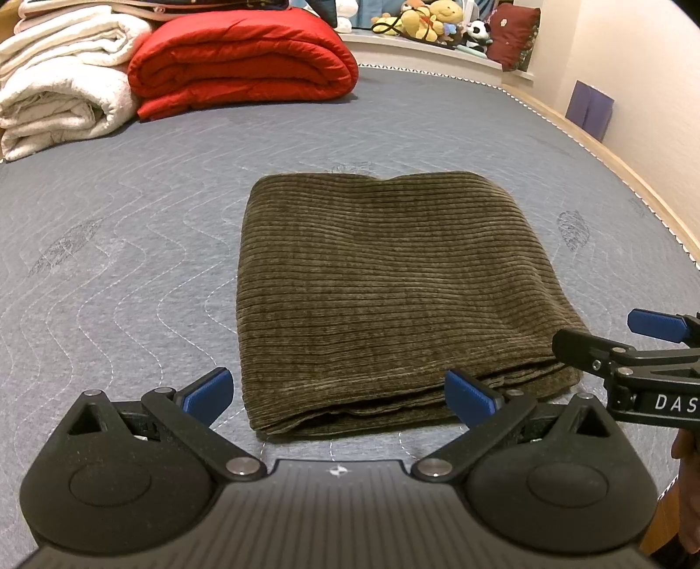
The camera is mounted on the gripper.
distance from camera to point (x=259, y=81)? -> 67.7 centimeters.
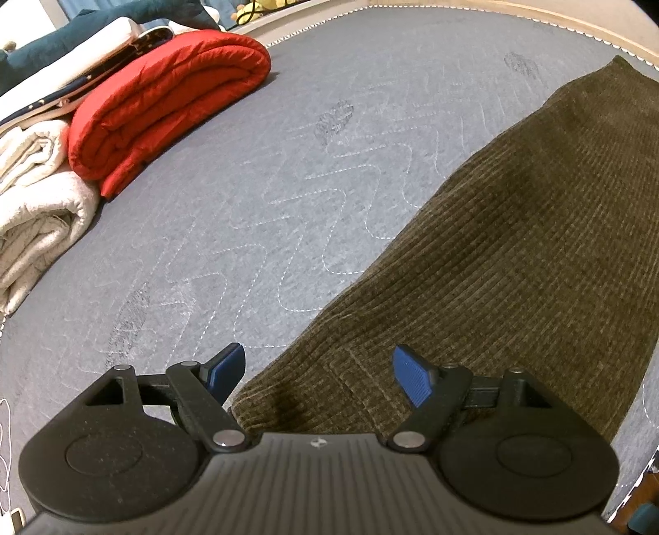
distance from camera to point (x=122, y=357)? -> 32.0 centimeters.
